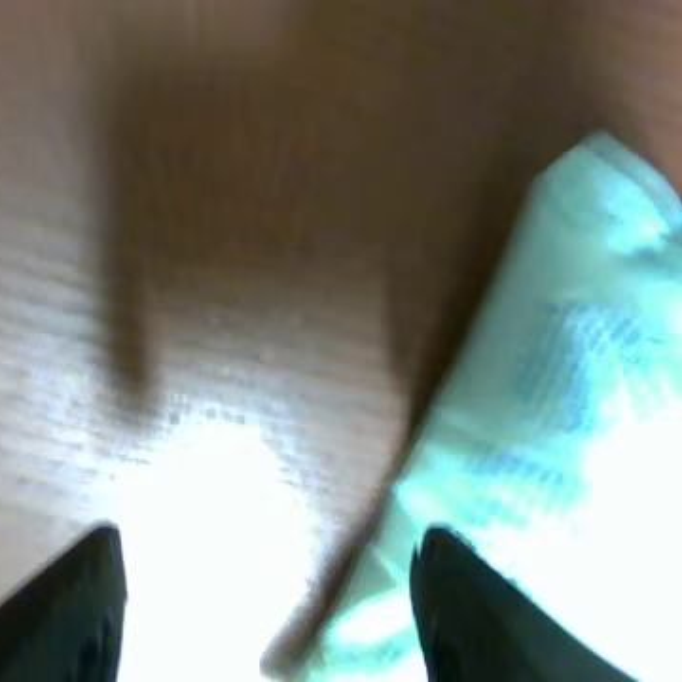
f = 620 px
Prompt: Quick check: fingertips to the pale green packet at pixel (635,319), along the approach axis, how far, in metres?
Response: 0.021

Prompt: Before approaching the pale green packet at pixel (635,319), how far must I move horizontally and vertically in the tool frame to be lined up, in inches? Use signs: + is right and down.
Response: +2.4, -1.2

